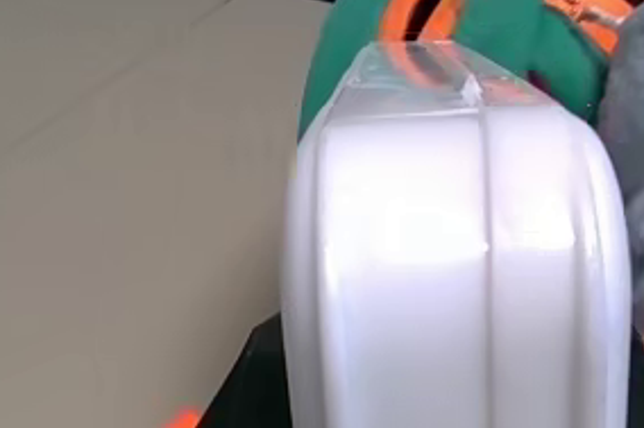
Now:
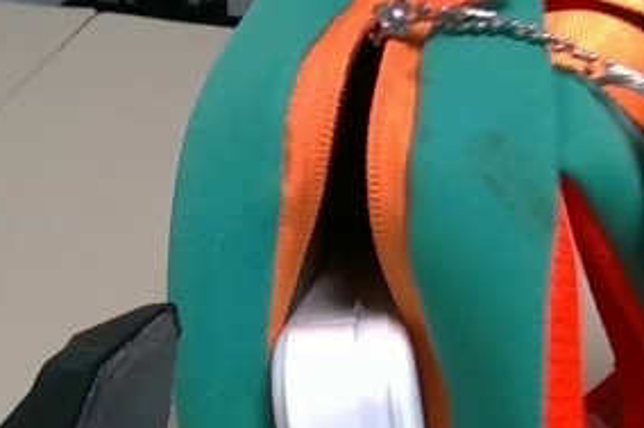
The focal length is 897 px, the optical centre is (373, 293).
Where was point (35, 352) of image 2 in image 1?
[169, 226]
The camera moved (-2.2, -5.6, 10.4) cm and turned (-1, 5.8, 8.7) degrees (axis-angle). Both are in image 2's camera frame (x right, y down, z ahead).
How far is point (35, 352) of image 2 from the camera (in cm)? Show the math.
Same point in image 1: (169, 226)
Lens distortion: small
Corrected for the turn = (169, 226) rotated by (1, -5.8, -8.7) degrees = (62, 248)
Disparity in y = 248 - 352 = -104 px
Pixels from centre = 248 - 293 = -45 px
Depth = (focal length * move down - pixels from centre * move ahead) / disparity = (897 * (-5.6) - (-45) * 10.4) / (-104) = (-5023.2 - (-468)) / (-104) = -4555.2 / (-104) = 43.8 cm
